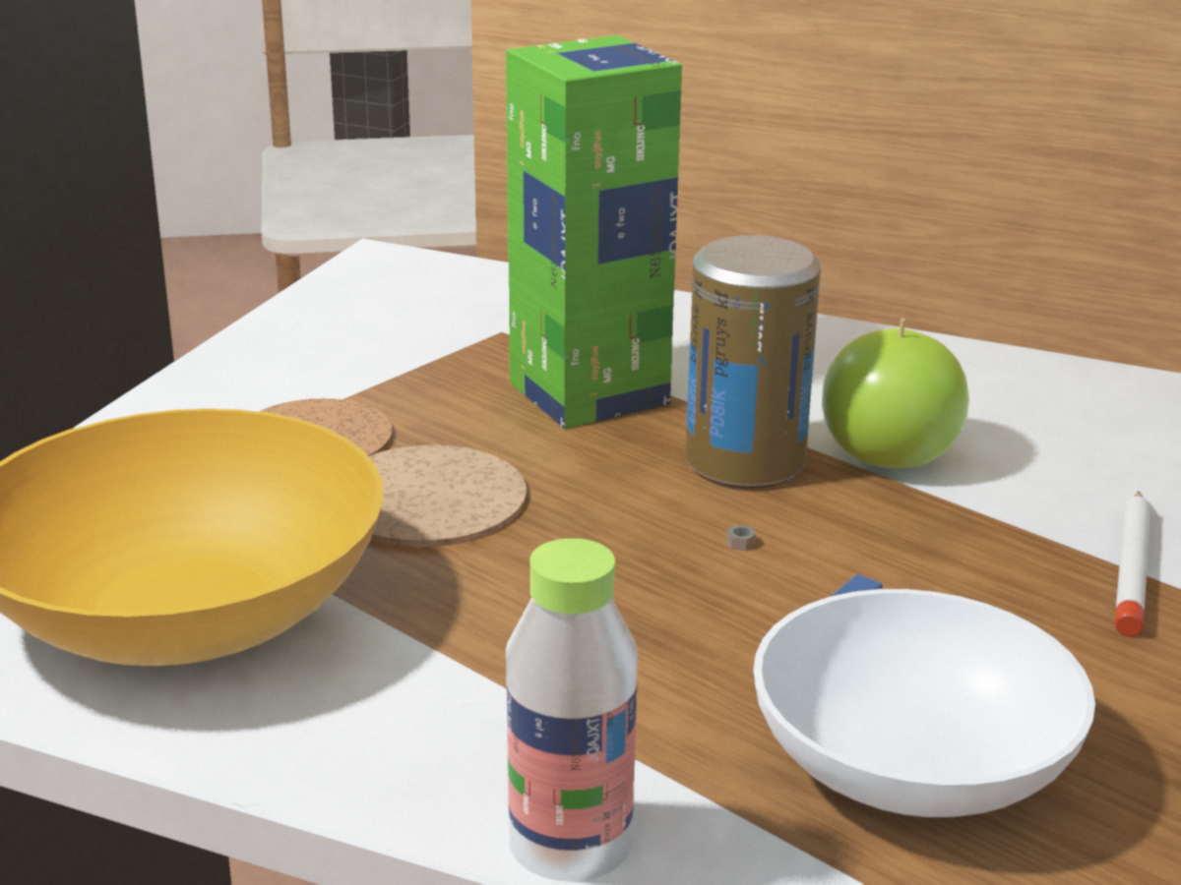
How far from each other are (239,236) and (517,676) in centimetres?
308.5

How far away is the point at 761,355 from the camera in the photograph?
88.5cm

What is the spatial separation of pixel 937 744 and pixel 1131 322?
0.65m

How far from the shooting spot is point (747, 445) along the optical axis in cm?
90.9

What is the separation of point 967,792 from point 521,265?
45.2 centimetres

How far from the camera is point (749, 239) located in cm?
91.5

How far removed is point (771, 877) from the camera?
2.145ft

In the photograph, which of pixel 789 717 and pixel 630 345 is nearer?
pixel 789 717

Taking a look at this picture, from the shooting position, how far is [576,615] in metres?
0.61

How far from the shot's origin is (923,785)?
2.107ft

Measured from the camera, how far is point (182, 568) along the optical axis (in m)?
0.84

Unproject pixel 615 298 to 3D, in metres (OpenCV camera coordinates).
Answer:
(0.014, -0.080, 0.964)

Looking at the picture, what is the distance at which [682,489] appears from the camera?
0.92m

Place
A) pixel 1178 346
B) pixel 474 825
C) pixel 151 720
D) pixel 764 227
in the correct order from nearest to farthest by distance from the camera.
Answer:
pixel 474 825
pixel 151 720
pixel 1178 346
pixel 764 227

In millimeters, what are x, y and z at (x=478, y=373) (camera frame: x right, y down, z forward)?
(-68, -42, 1051)

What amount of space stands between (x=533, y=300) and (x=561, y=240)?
5.8 cm

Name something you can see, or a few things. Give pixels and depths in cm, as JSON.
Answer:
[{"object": "bowl", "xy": [180, 532], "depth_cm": 86.0}, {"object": "marker", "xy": [1133, 566], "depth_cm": 83.3}]
